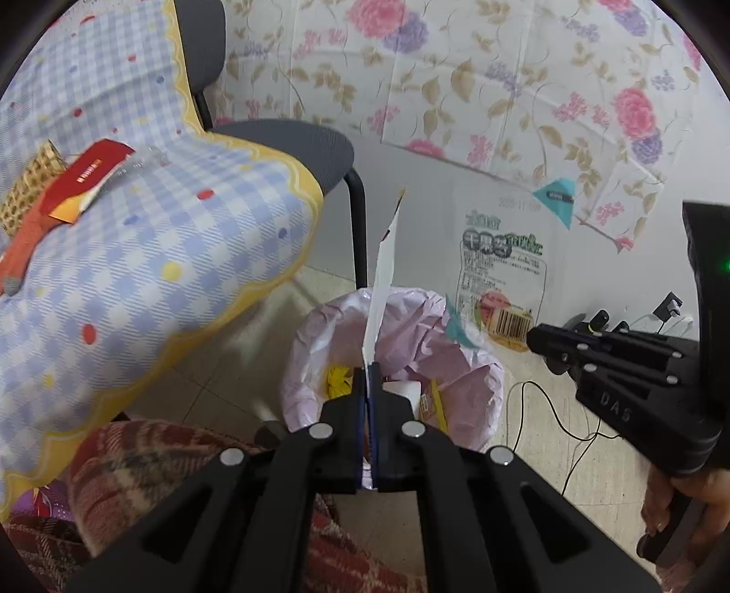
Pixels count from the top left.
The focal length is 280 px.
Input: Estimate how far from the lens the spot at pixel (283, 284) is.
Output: 77.4 cm
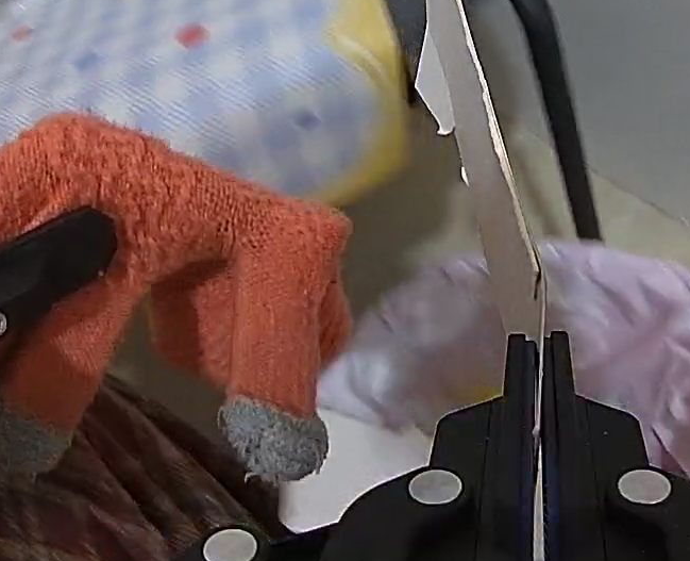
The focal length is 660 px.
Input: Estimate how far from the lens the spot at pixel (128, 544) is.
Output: 23.9 cm
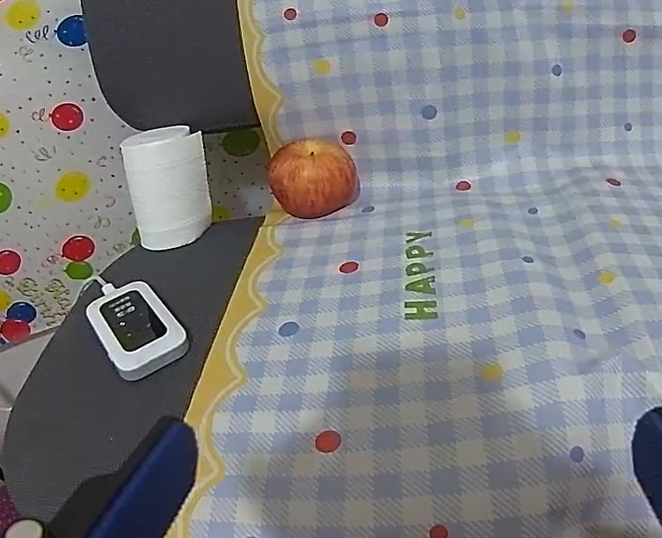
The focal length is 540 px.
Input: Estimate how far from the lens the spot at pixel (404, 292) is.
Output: 39.6 cm
